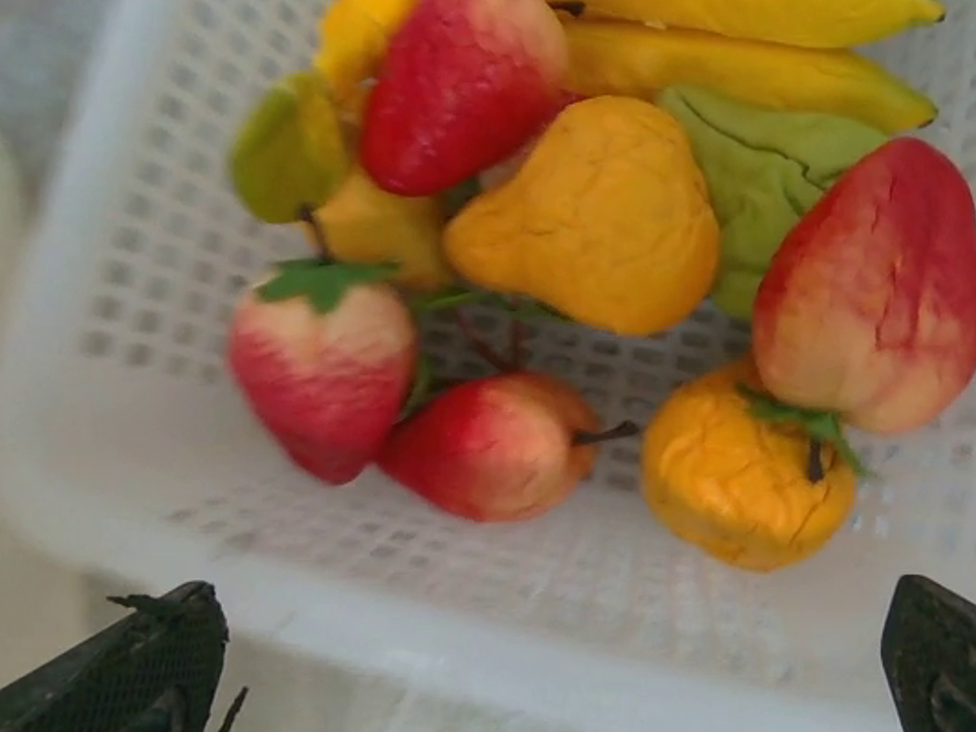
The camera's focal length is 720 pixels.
Input: Do we move right or left to line up with the red strawberry?
Output: left
Input: How far must the end effector travel sideways and vertically to aim directly at the rigid white perforated plastic basket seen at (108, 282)?
Output: left: 12.5 cm / up: 0.4 cm
Input: How much further along its pointing direction must the tool tip go to reach the level of the rigid white perforated plastic basket?
Output: about 11.8 cm
Input: Would a 6 cm advance of the TCP along its approach vector fall short of the red strawberry?
Output: yes
